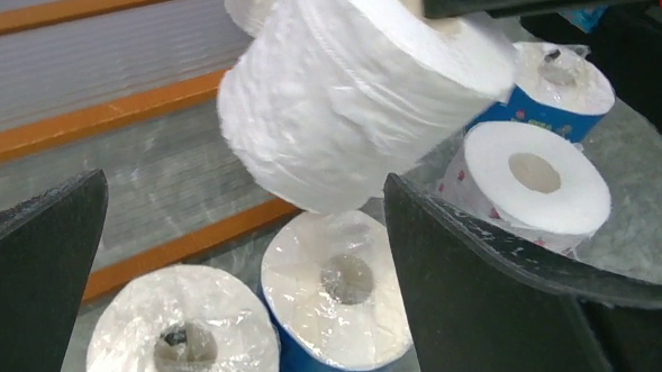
If the arm must grab whichever item is horizontally nearer the right edge of the image, which does it take, the white paper roll @ <182, 336> or the plain white roll @ <357, 81>?
the plain white roll

If the rule is 'grab the plain white roll @ <357, 81> unless it is farther from the camera than the white paper roll @ <182, 336>', should the plain white roll @ <357, 81> be grabbed?
yes

Looking at this photo, which side of the plain white roll @ <357, 81> holds the white paper roll @ <182, 336>, right or left?
left

With y measured upward from the image's bottom edge, which of the plain white roll @ <357, 81> or the white paper roll @ <182, 336> comes first when sorting by y descending?
the plain white roll

If y grows downward from the top of the photo, does the plain white roll @ <357, 81> have a bigger y than the white paper roll @ <182, 336>?
no

